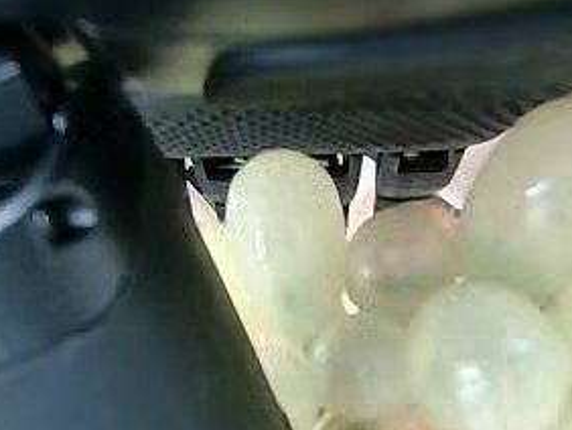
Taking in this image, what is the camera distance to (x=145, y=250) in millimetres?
56

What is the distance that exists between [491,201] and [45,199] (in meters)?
0.075

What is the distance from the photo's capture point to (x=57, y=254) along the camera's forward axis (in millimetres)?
50

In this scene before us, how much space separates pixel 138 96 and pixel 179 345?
27mm

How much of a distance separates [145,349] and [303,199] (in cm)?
5.0

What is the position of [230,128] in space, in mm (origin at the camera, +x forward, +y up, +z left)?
(79, 11, 7)

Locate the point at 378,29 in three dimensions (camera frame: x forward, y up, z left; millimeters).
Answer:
(54, 15, -8)

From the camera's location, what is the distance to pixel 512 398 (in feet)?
0.288

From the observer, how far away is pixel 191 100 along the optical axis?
69mm

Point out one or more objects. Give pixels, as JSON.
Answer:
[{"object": "grapes", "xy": [510, 368]}]

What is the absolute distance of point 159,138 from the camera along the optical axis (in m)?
0.082

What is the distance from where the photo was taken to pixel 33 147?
0.051m

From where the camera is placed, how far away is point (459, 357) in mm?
91

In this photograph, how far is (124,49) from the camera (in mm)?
57
